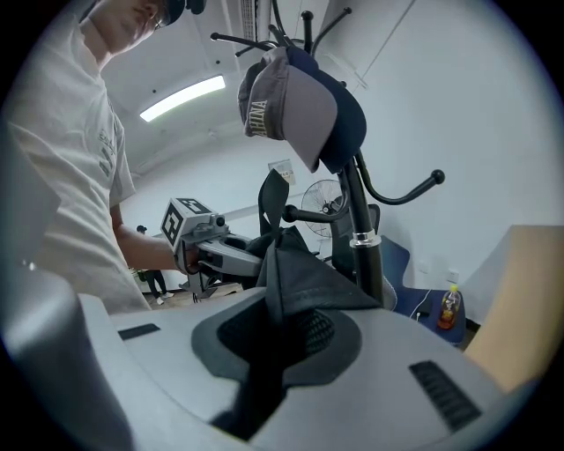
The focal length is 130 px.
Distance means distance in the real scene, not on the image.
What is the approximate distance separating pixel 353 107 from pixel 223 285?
308.7 cm

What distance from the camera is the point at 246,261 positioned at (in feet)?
0.51

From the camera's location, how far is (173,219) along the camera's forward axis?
0.16m

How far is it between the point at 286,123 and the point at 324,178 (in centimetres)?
229.2

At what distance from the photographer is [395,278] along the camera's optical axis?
617mm

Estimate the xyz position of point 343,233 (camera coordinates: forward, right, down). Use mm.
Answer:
(1237, 588, 110)

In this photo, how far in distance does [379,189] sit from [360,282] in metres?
1.33

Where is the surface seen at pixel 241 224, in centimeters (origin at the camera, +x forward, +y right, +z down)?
(259.8, -84.7, 3.1)

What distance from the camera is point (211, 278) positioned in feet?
0.60

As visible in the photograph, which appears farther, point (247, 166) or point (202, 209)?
point (247, 166)

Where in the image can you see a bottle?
(449, 306)

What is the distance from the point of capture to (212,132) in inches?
85.77

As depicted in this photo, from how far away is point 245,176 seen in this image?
2544 mm

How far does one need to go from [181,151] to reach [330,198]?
3.26m

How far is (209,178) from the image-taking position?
2458 millimetres

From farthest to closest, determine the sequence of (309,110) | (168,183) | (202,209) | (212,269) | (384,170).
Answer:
(168,183)
(384,170)
(202,209)
(212,269)
(309,110)

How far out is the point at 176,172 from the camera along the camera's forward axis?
2.36 metres

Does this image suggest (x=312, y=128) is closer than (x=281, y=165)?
Yes
